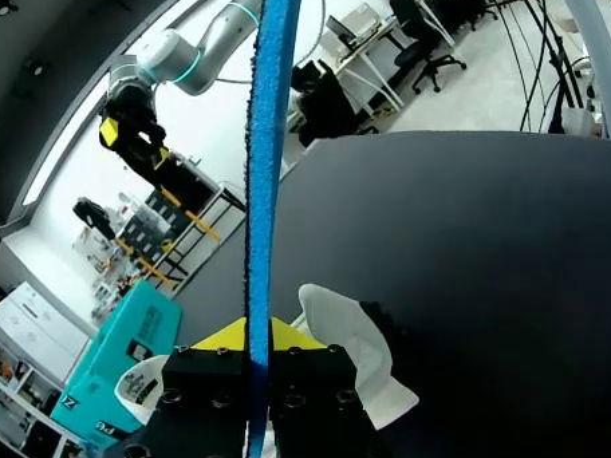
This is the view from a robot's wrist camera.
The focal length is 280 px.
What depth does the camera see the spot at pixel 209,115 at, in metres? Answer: 2.83 meters
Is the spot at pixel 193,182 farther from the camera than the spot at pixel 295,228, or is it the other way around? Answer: the spot at pixel 193,182
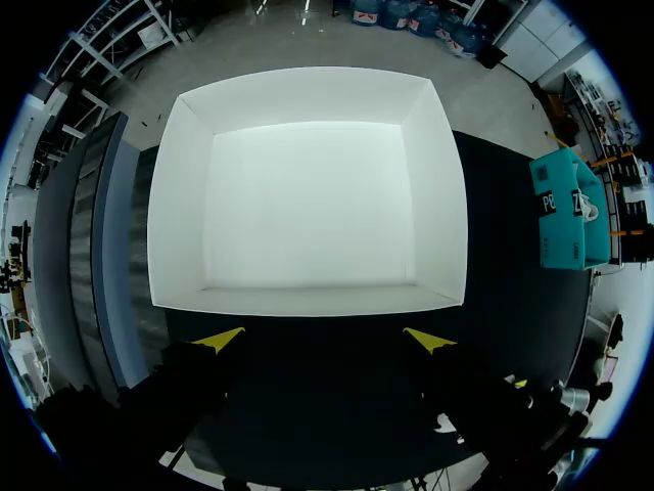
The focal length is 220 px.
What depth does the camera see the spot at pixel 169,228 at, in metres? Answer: 0.24 meters
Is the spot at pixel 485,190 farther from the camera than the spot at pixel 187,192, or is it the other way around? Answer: the spot at pixel 485,190
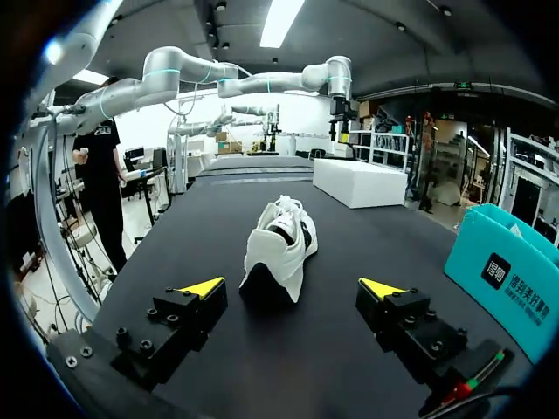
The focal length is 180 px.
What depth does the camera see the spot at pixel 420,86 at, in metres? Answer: 2.38 meters
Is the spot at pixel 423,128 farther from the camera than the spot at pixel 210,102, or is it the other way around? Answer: the spot at pixel 210,102
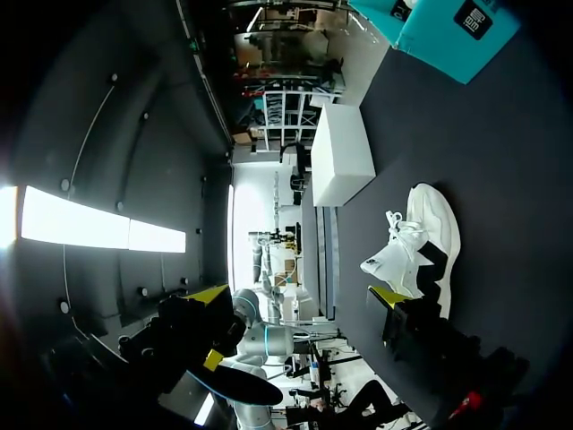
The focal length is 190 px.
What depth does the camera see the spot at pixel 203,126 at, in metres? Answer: 3.53 meters
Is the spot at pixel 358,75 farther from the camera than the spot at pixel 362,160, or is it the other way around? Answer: the spot at pixel 358,75
